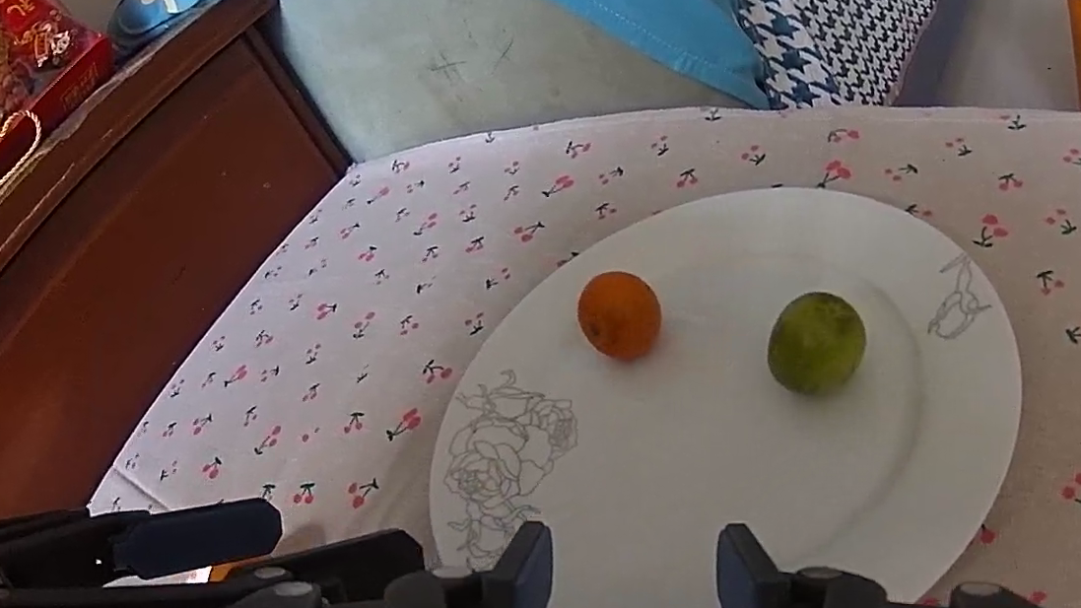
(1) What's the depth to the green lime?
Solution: The green lime has a depth from the camera of 0.220 metres.
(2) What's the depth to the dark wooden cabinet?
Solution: The dark wooden cabinet has a depth from the camera of 0.373 metres.
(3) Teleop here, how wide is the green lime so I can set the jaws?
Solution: The estimated width of the green lime is 0.031 metres.
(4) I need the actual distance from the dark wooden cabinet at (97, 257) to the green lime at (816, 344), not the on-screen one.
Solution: The estimated distance from the green lime to the dark wooden cabinet is 0.426 metres.
